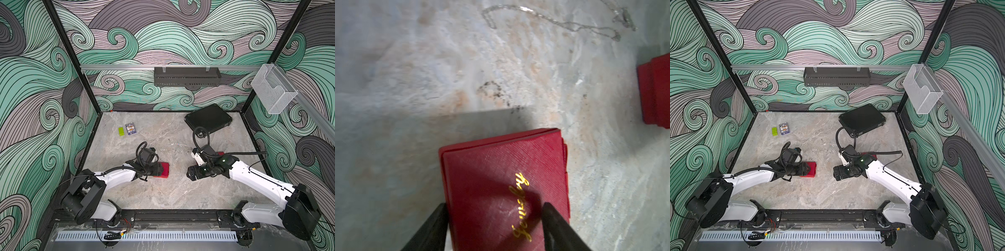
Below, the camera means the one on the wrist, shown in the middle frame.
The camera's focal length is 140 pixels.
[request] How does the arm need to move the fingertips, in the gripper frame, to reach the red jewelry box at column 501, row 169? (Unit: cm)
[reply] 0.5 to the right; 2.6 up; 0.6 forward
